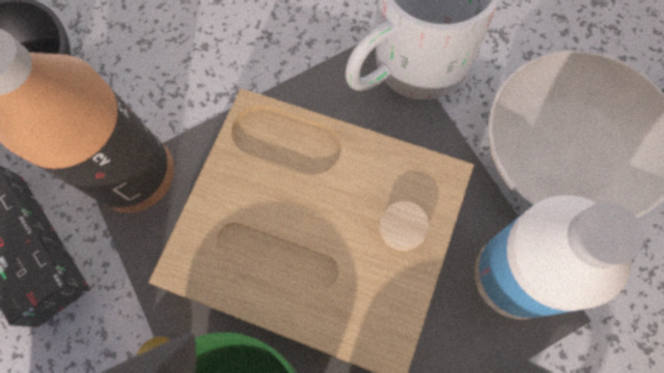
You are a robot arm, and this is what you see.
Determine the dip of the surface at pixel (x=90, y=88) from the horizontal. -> 60 degrees
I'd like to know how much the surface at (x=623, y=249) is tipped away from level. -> 0 degrees
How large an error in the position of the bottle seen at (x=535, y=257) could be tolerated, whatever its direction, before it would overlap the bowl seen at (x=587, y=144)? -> 8 millimetres
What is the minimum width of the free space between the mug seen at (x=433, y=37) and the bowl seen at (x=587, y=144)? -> 29 millimetres
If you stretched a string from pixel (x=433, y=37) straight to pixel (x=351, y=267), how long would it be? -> 161 millimetres
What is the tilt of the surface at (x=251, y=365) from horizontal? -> 0 degrees
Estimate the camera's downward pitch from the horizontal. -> 72 degrees
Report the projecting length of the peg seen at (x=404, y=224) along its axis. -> 12 millimetres
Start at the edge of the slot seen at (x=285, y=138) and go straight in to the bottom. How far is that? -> 8 millimetres
